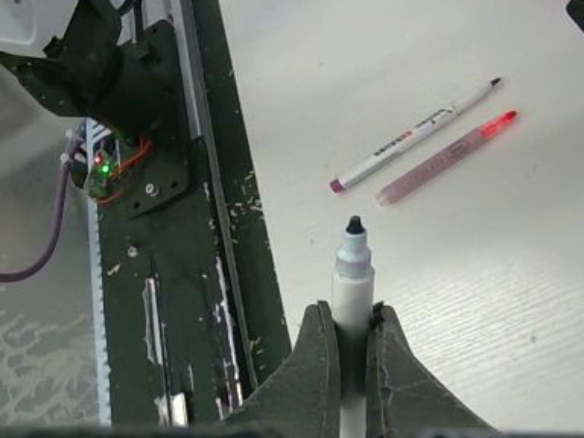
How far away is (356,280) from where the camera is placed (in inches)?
4.68

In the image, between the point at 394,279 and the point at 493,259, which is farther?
the point at 394,279

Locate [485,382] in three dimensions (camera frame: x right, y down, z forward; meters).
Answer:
(0.110, 0.093, 0.323)

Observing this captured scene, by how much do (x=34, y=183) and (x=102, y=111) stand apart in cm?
16.3

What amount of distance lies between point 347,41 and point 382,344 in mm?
396

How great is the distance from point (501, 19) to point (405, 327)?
0.736 feet

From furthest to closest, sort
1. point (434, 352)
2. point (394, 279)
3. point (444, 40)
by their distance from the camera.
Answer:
point (444, 40) > point (394, 279) > point (434, 352)

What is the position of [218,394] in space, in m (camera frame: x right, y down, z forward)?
(-0.050, 0.122, 0.415)

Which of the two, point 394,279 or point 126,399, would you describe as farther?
point 126,399

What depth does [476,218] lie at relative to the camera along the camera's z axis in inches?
14.23

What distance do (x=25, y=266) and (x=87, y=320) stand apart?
0.378 feet

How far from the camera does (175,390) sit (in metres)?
0.434

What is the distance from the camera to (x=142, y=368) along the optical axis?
456 millimetres

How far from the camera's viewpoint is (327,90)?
0.464 m

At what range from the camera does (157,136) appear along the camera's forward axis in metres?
0.529

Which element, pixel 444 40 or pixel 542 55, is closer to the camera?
pixel 542 55

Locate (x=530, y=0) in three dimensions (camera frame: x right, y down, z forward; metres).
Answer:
(0.164, -0.150, 0.397)

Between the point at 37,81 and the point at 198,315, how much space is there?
19.9cm

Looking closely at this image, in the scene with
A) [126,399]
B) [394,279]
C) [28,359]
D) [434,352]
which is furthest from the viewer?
[28,359]

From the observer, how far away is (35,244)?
0.580 m

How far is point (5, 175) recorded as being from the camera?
64.7 centimetres

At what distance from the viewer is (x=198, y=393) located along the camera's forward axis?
1.391 ft

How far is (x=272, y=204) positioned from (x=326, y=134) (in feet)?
0.216
